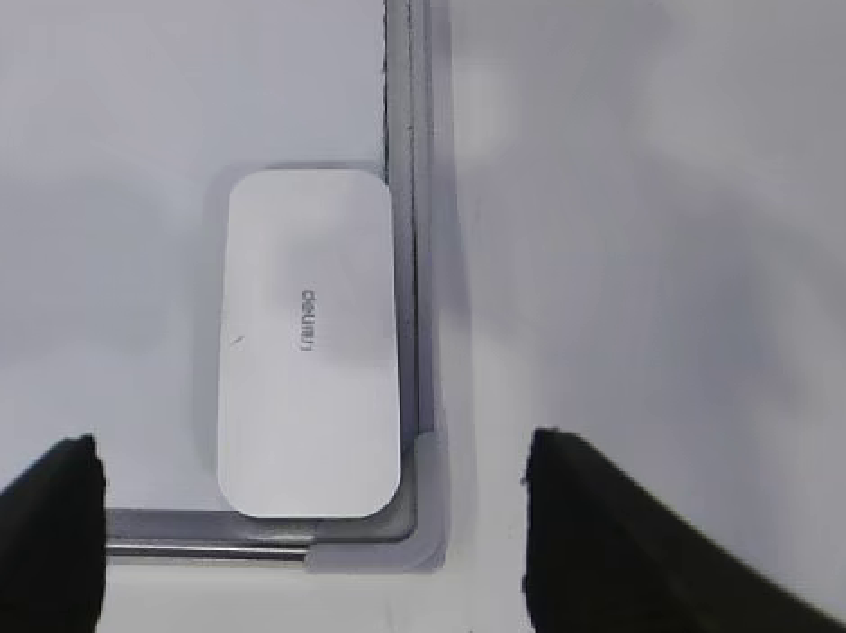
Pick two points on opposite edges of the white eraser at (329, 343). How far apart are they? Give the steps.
Physical size: about 6.3 cm
Edges: (220, 343), (395, 343)
Apparent size = 395 - 220 = 175 px
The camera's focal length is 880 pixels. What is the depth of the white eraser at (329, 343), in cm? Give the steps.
Depth = focal length * physical size / apparent size = 880 * 6.3 / 175 = 31.7 cm
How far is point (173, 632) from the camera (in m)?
0.299
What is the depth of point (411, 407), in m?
0.324
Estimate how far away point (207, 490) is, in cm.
31.5
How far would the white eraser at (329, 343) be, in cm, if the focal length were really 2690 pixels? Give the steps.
Depth = focal length * physical size / apparent size = 2690 * 6.3 / 175 = 96.8 cm
